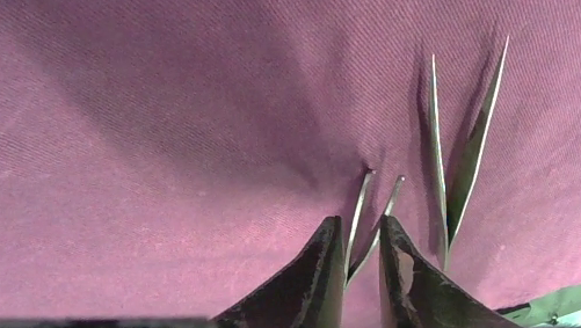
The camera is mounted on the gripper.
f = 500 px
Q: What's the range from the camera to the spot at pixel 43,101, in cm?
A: 10.0 cm.
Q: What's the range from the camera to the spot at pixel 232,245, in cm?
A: 16.3 cm.
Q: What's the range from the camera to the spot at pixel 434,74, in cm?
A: 11.0 cm.
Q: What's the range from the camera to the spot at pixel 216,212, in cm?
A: 14.5 cm.
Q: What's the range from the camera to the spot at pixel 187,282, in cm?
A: 17.9 cm.
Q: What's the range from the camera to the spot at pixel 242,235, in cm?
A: 16.0 cm.
